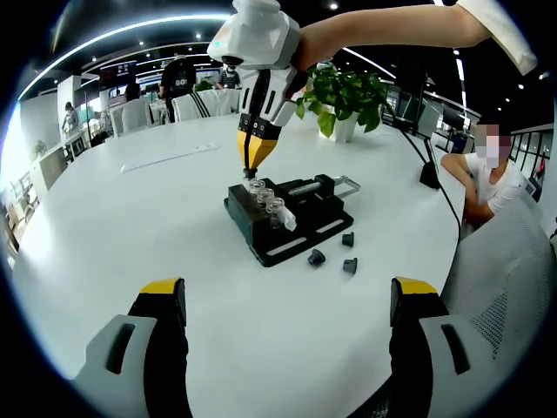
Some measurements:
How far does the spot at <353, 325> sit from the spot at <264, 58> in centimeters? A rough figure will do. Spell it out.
twenty-six centimetres
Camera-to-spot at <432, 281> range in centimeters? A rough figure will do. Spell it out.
seventeen centimetres
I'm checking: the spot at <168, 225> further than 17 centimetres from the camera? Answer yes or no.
yes
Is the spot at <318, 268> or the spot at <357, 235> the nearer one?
the spot at <318, 268>
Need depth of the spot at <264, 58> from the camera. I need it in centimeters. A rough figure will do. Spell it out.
thirteen centimetres
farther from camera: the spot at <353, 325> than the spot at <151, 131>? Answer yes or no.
no
